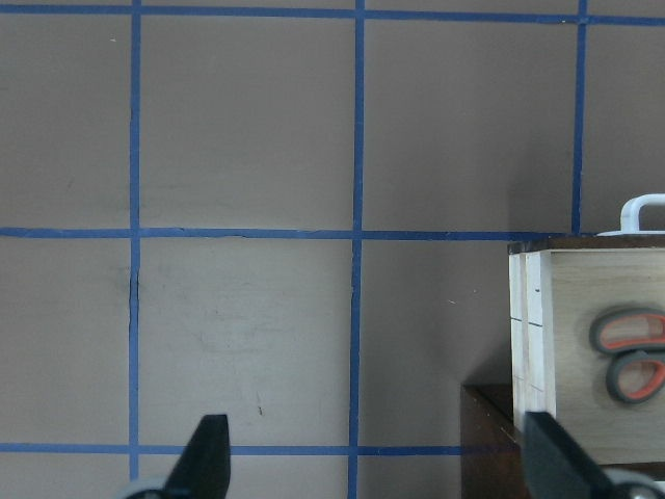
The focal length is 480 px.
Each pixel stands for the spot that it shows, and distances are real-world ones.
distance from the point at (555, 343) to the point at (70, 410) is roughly 502 millimeters
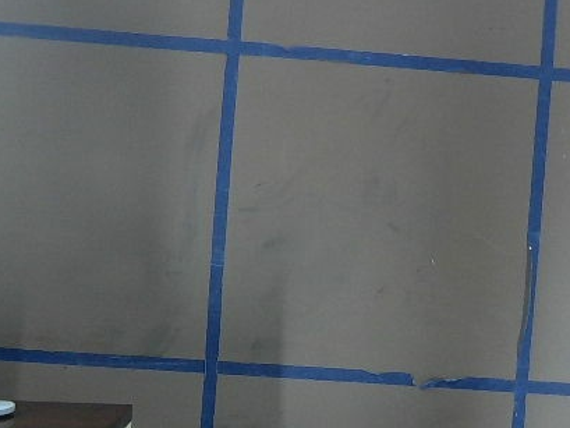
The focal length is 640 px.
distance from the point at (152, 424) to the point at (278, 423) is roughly 95 millimeters
